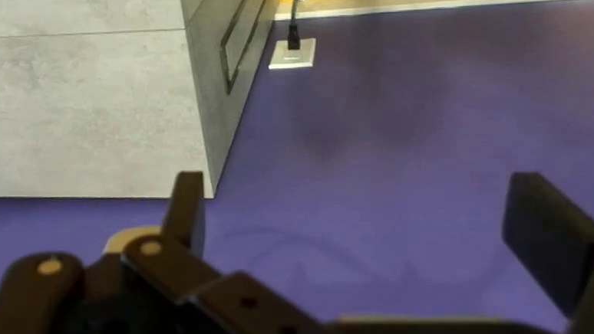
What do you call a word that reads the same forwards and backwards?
A palindrome
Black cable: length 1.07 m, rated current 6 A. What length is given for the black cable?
1.07 m
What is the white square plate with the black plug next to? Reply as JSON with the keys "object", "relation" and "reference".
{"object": "white square plate with black plug", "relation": "next to", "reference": "grey cabinet-like unit"}
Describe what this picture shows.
Between the dark fingers of a gripper, a purple-blue surface can be seen with a light grey cabinet-like unit at the left and a white square plate with a black plug and cable near the top.
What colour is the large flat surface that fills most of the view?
The large flat surface is purple-blue.
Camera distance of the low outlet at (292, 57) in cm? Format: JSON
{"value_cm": 106.1}
